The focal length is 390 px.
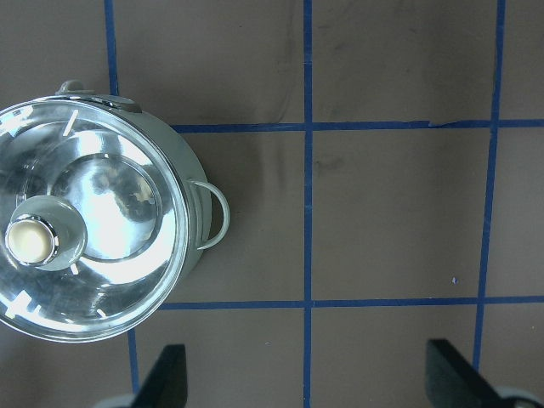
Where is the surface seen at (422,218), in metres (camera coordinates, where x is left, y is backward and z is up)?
(-0.190, -0.516, -0.023)

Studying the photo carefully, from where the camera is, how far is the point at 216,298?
1.753 ft

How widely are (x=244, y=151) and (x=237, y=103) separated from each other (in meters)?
0.061

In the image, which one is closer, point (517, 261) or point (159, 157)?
point (159, 157)

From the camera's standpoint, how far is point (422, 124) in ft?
1.627

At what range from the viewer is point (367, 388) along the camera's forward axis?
557 millimetres

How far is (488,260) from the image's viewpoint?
1.724 feet

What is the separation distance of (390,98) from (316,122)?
0.097m

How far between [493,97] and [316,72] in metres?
0.224

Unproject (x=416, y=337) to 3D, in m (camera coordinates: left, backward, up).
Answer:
(-0.194, -0.544, -0.189)

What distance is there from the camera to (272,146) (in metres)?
0.500

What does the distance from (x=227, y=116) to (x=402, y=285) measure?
32.2 centimetres

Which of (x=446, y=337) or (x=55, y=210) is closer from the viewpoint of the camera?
(x=55, y=210)

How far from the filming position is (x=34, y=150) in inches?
16.22

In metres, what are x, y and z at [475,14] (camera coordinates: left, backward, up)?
(-0.240, -0.474, 0.227)

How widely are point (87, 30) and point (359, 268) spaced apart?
1.495 ft

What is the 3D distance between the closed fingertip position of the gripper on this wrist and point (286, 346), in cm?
41.1

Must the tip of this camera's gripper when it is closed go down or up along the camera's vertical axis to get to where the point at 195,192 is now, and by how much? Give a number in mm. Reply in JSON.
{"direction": "up", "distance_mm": 69}

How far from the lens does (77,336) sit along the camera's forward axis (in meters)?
0.405

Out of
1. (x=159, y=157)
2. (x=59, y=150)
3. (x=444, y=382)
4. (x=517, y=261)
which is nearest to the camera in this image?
(x=444, y=382)

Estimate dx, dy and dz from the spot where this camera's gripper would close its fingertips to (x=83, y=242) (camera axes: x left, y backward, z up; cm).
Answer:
(18.5, -19.5, 2.3)

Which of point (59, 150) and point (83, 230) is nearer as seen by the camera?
point (83, 230)

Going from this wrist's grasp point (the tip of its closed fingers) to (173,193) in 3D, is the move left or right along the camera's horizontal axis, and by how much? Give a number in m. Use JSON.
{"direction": "left", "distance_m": 0.111}

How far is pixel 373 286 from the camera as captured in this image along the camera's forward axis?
1.744ft

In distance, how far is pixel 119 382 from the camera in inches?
21.85

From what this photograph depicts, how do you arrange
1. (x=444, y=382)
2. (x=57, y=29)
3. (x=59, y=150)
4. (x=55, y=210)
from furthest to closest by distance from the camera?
(x=57, y=29) > (x=59, y=150) > (x=55, y=210) > (x=444, y=382)

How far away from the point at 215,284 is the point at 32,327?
212 mm
